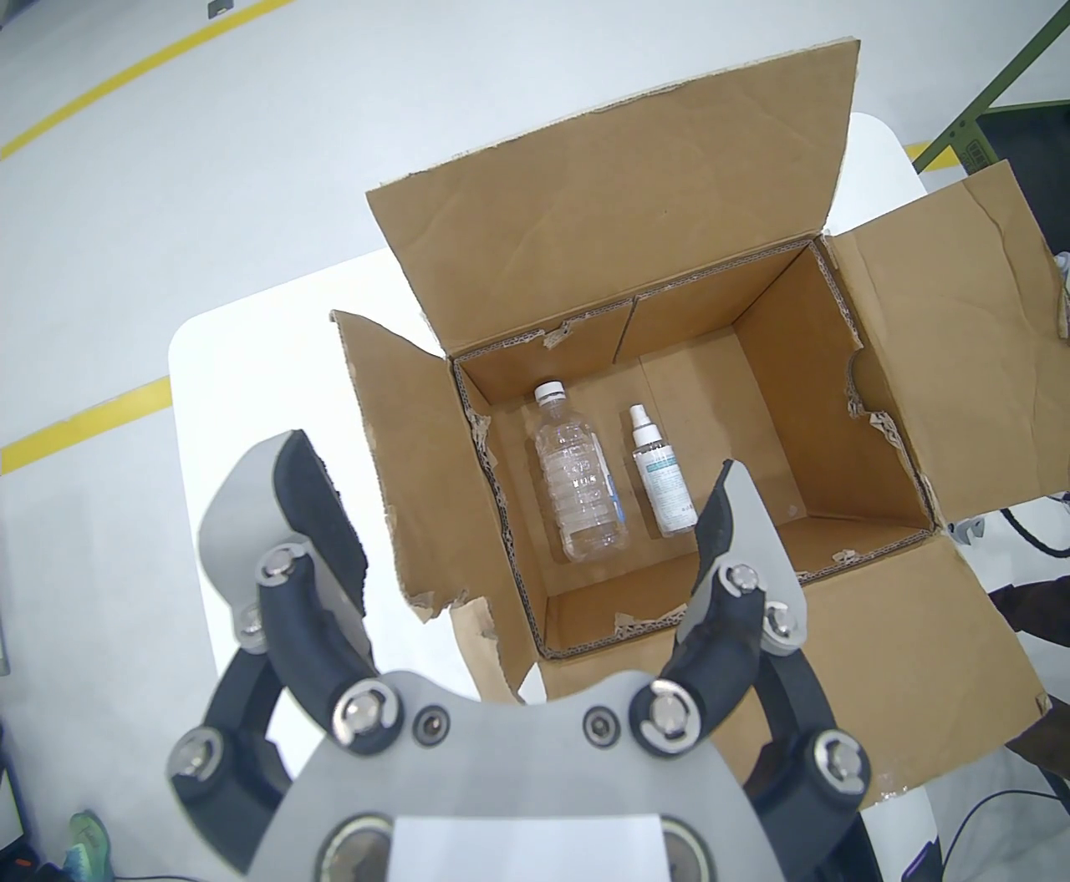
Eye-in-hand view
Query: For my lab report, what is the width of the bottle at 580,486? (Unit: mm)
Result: 66 mm
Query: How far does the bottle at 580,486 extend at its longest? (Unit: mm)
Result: 186 mm
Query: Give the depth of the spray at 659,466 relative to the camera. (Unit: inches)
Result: 15.5 in
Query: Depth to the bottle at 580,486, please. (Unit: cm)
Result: 39.1 cm
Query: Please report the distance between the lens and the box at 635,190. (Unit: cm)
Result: 24.6 cm
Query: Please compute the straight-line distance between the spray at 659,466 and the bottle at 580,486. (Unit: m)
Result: 0.081 m
